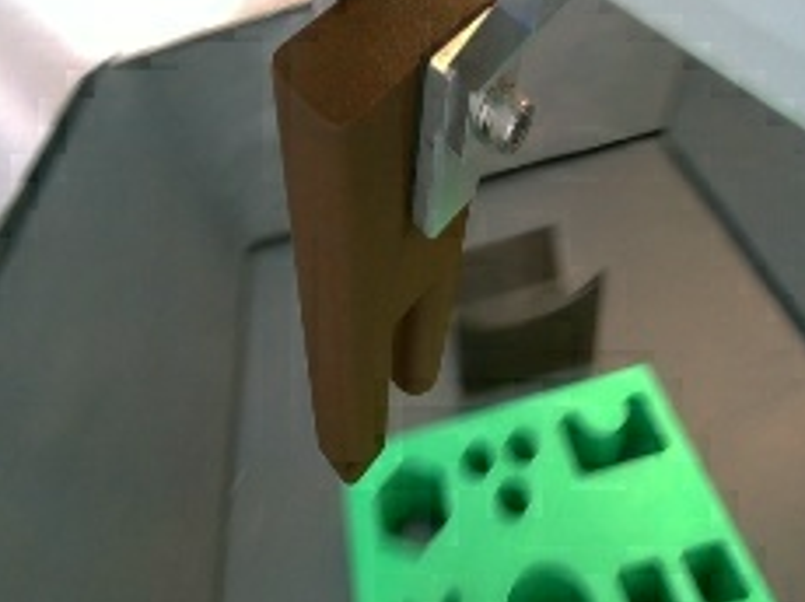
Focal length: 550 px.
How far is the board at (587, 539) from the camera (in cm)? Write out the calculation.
Real size ≈ 23.7 cm
Endpoints: (351, 539), (743, 539)
Size in the image = 743 - 351 = 392 px
Depth = focal length × real size / size in the image = 550 × 23.7 / 392 = 33.3 cm
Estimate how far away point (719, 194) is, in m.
0.550
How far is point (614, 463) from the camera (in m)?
0.392
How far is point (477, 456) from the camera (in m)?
0.396
